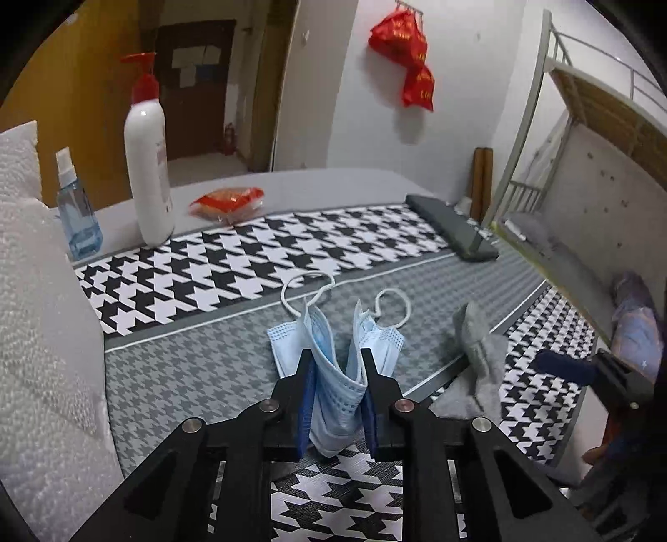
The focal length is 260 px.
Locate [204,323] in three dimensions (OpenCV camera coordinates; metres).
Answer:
(-0.092, 0.023, 0.163)

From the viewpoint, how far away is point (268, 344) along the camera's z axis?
162 mm

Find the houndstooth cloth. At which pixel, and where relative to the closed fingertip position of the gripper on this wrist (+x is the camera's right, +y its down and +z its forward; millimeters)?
(188, 267), offset (-130, -55, 70)

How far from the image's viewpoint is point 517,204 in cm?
127.3

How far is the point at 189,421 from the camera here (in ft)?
0.21

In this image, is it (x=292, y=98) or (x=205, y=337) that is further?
(x=292, y=98)

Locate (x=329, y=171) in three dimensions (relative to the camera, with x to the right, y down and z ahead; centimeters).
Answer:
(-1.1, -21.5, 43.2)

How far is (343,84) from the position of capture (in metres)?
0.93

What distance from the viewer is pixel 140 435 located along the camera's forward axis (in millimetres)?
96

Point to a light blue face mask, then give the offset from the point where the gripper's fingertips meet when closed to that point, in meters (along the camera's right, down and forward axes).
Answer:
(334, 375), offset (0.000, 0.001, -0.026)

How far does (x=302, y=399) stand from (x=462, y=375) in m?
0.12

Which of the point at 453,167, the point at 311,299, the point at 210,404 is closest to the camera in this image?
the point at 210,404

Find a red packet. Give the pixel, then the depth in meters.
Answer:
[227,200], 0.254 meters

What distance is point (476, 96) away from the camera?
1267 millimetres

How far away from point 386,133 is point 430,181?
60.3 centimetres

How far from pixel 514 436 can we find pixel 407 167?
1649 millimetres

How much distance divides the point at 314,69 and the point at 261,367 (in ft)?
5.15

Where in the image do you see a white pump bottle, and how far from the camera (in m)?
(148, 167), 0.162 m

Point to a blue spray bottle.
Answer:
[77,217]

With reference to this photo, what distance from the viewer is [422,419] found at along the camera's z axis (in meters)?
0.07

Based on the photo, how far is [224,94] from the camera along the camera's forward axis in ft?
7.94

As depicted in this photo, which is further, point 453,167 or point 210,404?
point 453,167
